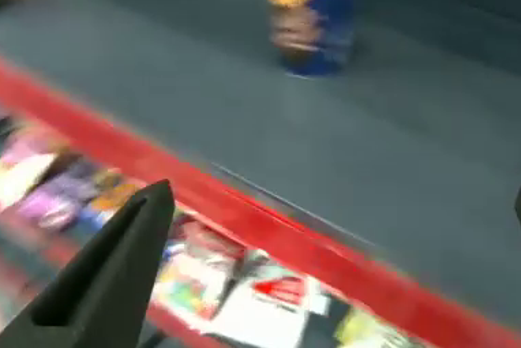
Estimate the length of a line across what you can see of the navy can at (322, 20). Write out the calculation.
Real size ~ 7.4 cm
Edges: (271, 22), (352, 20)
Apparent size = sqrt((352 - 271)**2 + (22 - 20)**2) = 81 px
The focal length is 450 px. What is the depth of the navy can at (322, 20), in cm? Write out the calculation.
Distance from the camera = focal length * real size / apparent size = 450 * 7.4 / 81 = 41.1 cm
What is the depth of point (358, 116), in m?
0.411
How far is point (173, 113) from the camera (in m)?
0.395
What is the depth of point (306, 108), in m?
0.414
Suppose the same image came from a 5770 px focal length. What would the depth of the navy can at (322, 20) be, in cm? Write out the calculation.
Distance from the camera = focal length * real size / apparent size = 5770 * 7.4 / 81 = 527.1 cm
